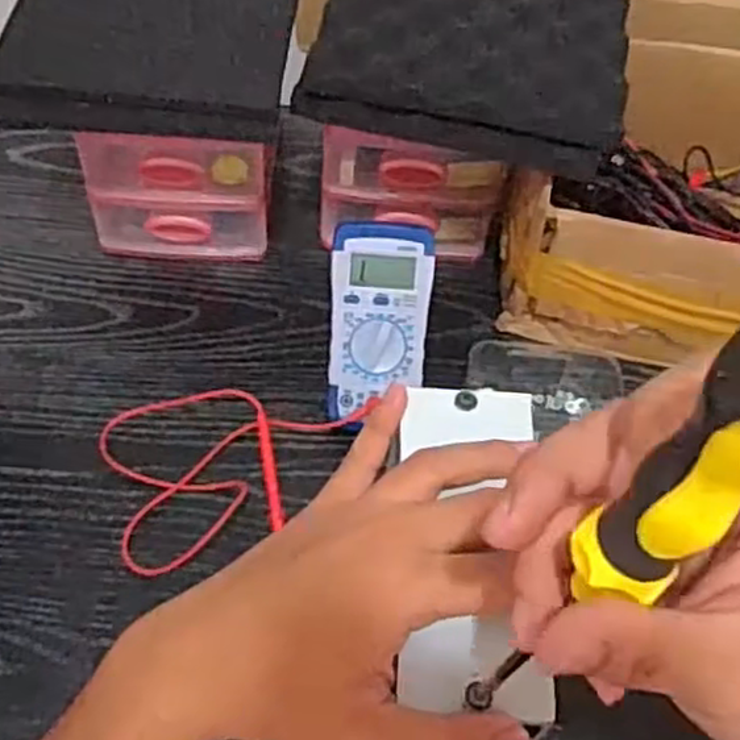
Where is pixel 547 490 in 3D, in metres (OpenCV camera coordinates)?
(0.047, 0.032, 0.244)

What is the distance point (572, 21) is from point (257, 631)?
1.494ft

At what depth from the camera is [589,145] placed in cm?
55.6

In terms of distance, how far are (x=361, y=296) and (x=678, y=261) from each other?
210 millimetres

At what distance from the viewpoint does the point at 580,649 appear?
21.8 cm

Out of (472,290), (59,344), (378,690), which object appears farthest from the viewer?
(472,290)

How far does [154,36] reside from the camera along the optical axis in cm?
63.8

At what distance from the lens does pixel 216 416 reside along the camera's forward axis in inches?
24.54

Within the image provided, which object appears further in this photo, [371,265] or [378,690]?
[371,265]

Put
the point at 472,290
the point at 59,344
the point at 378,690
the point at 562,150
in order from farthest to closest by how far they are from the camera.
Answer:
the point at 472,290 > the point at 59,344 > the point at 562,150 > the point at 378,690

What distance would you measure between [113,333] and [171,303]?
0.050 m

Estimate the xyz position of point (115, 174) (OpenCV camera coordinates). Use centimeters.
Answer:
(-18.5, -14.2, 64.9)

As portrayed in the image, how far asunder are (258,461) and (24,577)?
162 mm

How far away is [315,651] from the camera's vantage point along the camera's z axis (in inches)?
12.88

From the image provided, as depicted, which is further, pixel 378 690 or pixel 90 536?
pixel 90 536

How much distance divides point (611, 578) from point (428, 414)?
0.188 meters

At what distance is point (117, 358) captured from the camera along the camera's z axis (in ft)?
2.140

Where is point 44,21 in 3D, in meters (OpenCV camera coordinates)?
(-0.217, -0.232, 0.594)

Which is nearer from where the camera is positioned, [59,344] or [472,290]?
[59,344]

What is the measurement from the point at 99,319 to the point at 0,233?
126 mm

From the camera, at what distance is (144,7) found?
25.26 inches

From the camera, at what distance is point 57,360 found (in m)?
0.648

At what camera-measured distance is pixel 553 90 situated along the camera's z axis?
22.27 inches
